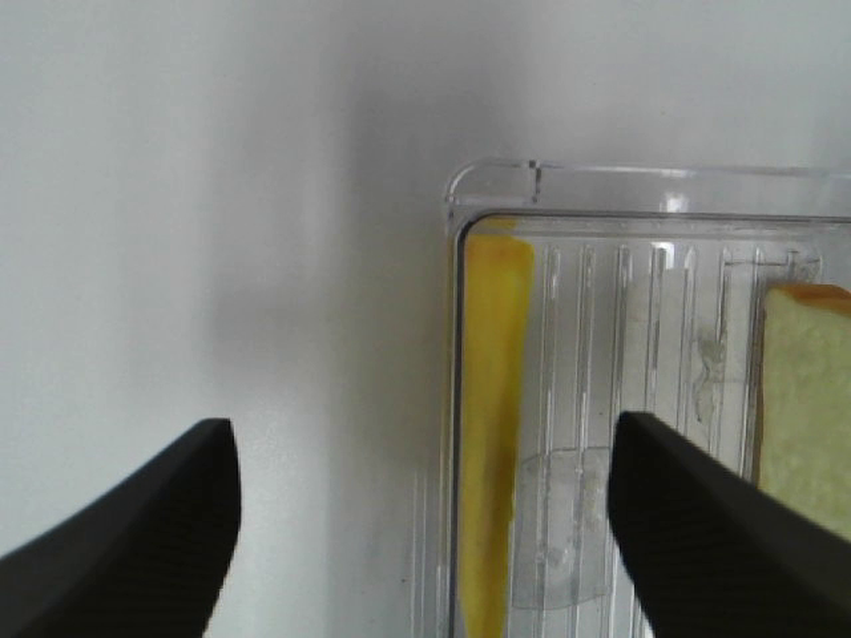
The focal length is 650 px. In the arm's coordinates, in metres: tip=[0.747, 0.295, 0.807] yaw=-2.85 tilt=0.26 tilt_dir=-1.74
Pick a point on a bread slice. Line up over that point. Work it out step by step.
Bread slice: at (805, 448)
Where the gripper would land: (387, 363)
Error right in the image ≈ 0.117 m
Error up in the image ≈ -0.021 m
Image right, in the arm's axes = (cos(yaw), sin(yaw)) = (cos(-2.85), sin(-2.85)) = (-0.958, -0.287)
Image up, in the arm's axes = (-sin(yaw), cos(yaw)) = (0.287, -0.958)
Move = error right × image right + error up × image up = 0.117 × (-0.958, -0.287) + (-0.021) × (0.287, -0.958) = (-0.118, -0.013) m
Target = tip + move = (0.747, 0.295) + (-0.118, -0.013) = (0.629, 0.282) m
Length of the move = √((-0.118)² + (-0.013)²) = 0.119 m
Lined up already (within 0.02 m)? 0.119 ≥ 0.02, so no
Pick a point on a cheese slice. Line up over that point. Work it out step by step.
Cheese slice: at (497, 262)
Where the gripper would land: (387, 363)
Error right in the image ≈ 0.017 m
Error up in the image ≈ 0.036 m
Image right, in the arm's axes = (cos(yaw), sin(yaw)) = (cos(-2.85), sin(-2.85)) = (-0.958, -0.287)
Image up, in the arm's axes = (-sin(yaw), cos(yaw)) = (0.287, -0.958)
Move = error right × image right + error up × image up = 0.017 × (-0.958, -0.287) + 0.036 × (0.287, -0.958) = (-0.006, -0.039) m
Target = tip + move = (0.747, 0.295) + (-0.006, -0.039) = (0.741, 0.256) m
Length of the move = √((-0.006)² + (-0.039)²) = 0.039 m
Lined up already (within 0.02 m)? 0.039 ≥ 0.02, so no
